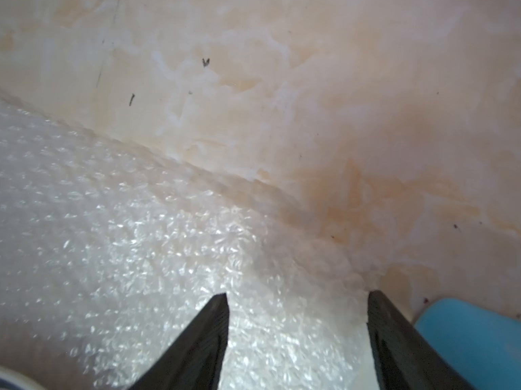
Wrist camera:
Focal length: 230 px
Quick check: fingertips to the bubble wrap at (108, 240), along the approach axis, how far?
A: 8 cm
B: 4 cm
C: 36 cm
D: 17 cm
B: 4 cm
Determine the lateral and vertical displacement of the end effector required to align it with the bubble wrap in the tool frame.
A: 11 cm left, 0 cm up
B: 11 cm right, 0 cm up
A: 11 cm left, 0 cm up
